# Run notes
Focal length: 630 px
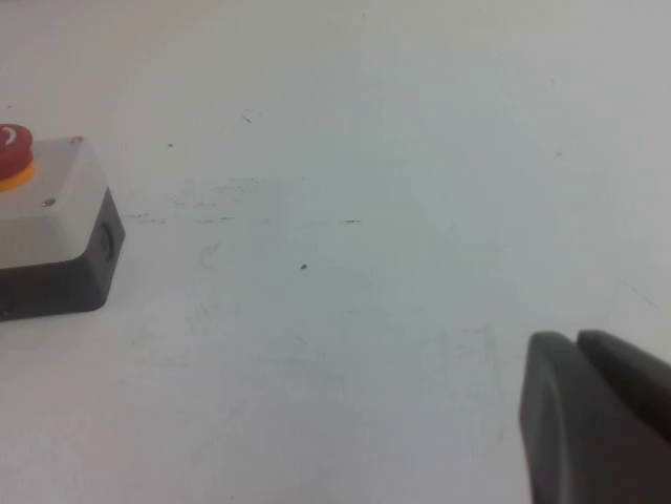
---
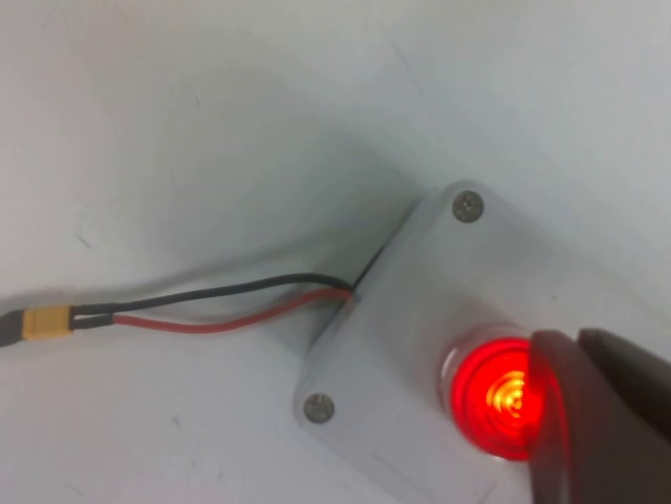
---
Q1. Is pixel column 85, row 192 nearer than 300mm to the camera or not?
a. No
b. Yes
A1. b. Yes

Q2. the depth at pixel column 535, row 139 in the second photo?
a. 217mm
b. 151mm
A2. a. 217mm

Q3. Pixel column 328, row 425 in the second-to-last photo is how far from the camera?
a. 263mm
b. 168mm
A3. a. 263mm

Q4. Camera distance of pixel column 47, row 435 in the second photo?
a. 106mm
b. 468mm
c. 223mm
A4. c. 223mm

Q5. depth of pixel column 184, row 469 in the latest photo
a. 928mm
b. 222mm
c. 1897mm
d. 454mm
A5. b. 222mm

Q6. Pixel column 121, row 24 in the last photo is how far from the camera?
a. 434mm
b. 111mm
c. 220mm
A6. c. 220mm

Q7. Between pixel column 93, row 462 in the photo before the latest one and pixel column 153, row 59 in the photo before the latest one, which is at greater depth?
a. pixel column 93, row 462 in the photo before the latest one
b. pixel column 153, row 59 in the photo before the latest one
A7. b. pixel column 153, row 59 in the photo before the latest one

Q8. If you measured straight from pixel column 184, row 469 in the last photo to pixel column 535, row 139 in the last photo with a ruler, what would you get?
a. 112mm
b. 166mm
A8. b. 166mm

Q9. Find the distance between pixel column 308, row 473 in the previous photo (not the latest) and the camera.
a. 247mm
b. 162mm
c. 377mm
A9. a. 247mm

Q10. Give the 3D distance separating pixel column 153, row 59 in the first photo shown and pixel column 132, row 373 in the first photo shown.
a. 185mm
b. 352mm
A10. b. 352mm

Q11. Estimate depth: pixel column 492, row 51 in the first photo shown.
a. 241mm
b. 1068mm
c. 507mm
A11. c. 507mm

